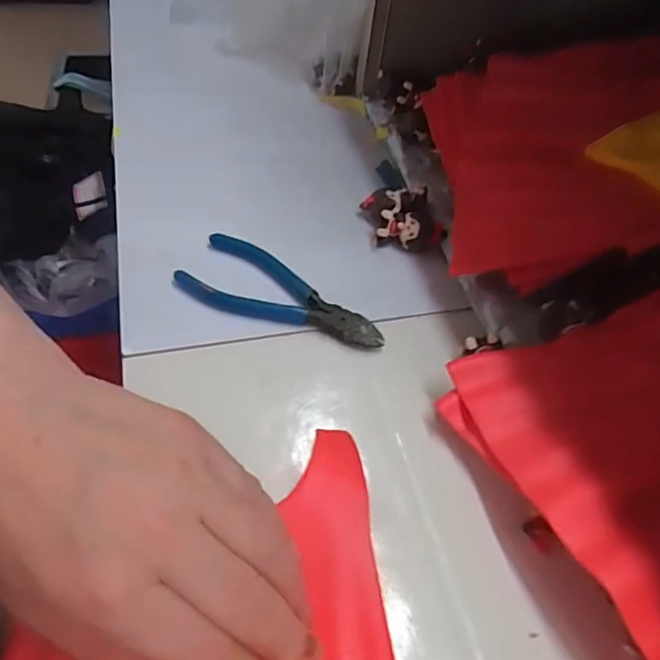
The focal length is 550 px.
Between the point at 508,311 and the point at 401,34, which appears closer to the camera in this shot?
the point at 508,311

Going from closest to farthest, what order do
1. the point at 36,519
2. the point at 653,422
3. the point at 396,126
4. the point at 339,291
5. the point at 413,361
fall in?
the point at 36,519 → the point at 653,422 → the point at 413,361 → the point at 339,291 → the point at 396,126

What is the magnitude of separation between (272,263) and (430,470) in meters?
0.16

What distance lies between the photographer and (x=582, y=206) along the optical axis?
321 mm

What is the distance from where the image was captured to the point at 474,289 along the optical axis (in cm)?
33.6

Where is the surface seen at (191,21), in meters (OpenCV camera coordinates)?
(-0.137, -0.306, 0.543)

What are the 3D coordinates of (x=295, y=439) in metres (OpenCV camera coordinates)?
(-0.018, 0.056, 0.277)

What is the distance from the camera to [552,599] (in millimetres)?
239

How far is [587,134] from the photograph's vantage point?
0.34 m

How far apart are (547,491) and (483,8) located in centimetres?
37.6

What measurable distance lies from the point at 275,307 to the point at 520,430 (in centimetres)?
15.0

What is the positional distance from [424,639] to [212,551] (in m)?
0.11

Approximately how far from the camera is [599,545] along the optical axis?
0.21 metres

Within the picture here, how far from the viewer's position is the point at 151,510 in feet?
0.55

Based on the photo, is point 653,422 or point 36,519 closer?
point 36,519

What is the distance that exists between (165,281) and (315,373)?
11.0 centimetres

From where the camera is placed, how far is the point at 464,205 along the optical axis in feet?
1.13

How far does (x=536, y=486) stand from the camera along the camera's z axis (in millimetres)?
234

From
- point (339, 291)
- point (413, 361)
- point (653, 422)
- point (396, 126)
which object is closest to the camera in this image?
point (653, 422)

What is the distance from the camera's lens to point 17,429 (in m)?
0.17

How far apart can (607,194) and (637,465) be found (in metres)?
0.16

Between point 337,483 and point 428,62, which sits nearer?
point 337,483

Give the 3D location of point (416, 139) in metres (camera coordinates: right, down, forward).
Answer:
(0.067, -0.148, 0.426)
